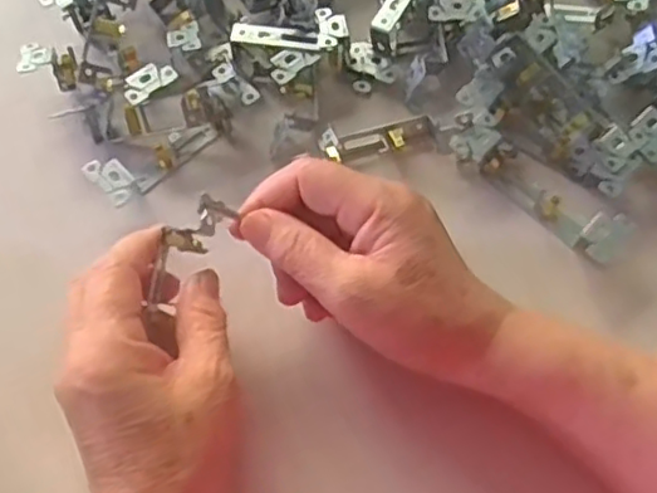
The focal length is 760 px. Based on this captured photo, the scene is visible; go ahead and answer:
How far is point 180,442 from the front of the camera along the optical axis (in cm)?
32.1

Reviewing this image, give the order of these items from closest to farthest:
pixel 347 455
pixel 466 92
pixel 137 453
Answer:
1. pixel 137 453
2. pixel 347 455
3. pixel 466 92

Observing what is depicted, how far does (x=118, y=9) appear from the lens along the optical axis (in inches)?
19.07

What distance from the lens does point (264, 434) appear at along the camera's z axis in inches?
15.20

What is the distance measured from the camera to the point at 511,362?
342mm

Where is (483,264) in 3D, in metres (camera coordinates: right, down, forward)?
(0.087, 0.010, 0.430)

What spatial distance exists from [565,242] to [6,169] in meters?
0.331

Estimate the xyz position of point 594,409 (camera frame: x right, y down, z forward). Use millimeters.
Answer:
(117, 71, 333)

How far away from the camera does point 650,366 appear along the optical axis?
34.1 centimetres

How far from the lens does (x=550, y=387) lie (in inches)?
13.32

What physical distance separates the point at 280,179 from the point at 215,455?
0.427 feet

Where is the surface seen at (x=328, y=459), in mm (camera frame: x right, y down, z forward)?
(0, 108, 383)

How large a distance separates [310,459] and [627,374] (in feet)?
0.516

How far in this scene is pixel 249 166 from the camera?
17.80 inches

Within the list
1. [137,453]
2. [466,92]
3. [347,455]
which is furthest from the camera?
[466,92]

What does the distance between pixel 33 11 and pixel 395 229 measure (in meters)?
0.302

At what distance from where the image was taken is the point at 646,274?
422 mm

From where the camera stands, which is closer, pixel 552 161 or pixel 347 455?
pixel 347 455

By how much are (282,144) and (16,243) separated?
16.4 cm

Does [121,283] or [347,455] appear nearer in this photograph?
[121,283]

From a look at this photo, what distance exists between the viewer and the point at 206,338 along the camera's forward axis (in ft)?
1.153

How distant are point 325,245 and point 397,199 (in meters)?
0.040

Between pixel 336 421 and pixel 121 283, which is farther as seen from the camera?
pixel 336 421
